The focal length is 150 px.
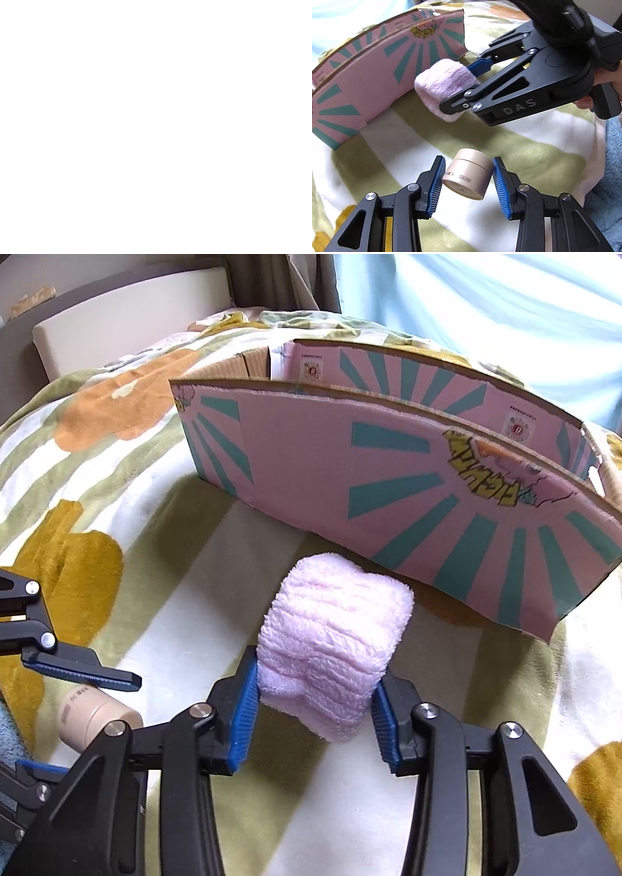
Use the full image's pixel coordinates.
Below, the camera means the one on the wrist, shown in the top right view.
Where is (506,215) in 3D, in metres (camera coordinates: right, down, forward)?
(0.022, 0.049, 0.068)

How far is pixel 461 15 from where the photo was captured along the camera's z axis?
7.84 inches

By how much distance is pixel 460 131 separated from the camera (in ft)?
0.647

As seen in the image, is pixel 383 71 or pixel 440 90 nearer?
pixel 440 90

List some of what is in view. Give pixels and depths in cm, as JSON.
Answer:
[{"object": "striped blanket", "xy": [412, 144], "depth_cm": 18.9}]

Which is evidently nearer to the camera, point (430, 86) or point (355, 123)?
point (430, 86)

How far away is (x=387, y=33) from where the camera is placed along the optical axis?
0.252m

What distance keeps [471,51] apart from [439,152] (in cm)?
23.6

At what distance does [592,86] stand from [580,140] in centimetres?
13.4

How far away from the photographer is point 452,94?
13.7 cm

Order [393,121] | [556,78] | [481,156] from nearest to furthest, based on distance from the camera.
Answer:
[556,78]
[481,156]
[393,121]

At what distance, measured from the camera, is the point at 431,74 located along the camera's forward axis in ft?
0.505

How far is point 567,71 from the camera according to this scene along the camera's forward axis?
0.060 m

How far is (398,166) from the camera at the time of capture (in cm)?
17.0

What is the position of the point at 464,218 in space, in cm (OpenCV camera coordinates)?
(-0.3, 9.6, 13.0)

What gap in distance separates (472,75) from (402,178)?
151 millimetres

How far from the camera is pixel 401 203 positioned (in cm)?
6.3

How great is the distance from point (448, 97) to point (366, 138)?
145mm
